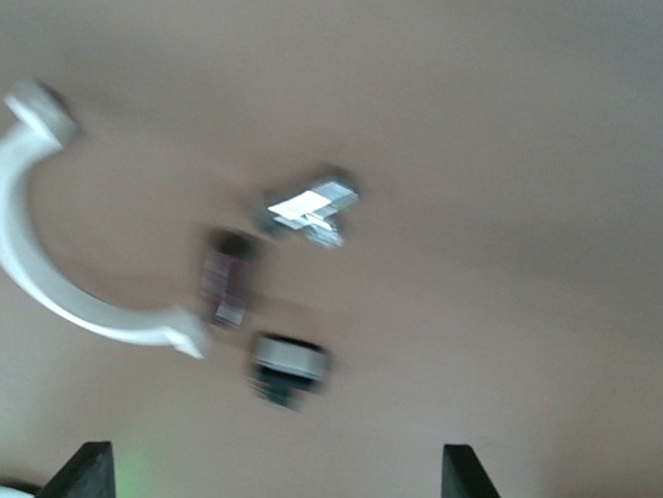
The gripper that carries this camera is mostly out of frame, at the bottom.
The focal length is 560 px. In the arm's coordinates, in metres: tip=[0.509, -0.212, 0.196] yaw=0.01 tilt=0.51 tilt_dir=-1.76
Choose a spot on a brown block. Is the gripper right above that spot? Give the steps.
Brown block: at (228, 276)
Where the gripper would land: (327, 191)
Offset right in the picture ≈ -0.064 m
Offset up in the picture ≈ -0.059 m
Picture right, in the arm's axes = (cos(yaw), sin(yaw)) = (cos(0.01), sin(0.01)) = (1.000, 0.010)
Picture up, in the arm's axes = (-sin(yaw), cos(yaw)) = (-0.010, 1.000)
Move = offset right × picture right + offset up × picture up = -0.064 × (1.000, 0.010) + (-0.059) × (-0.010, 1.000) = (-0.063, -0.060) m
Goal = tip + move = (0.509, -0.212) + (-0.063, -0.060) = (0.446, -0.272) m
Length of the move = √((-0.063)² + (-0.060)²) = 0.087 m
Lined up (within 0.02 m)? 0.087 ≥ 0.02, so no
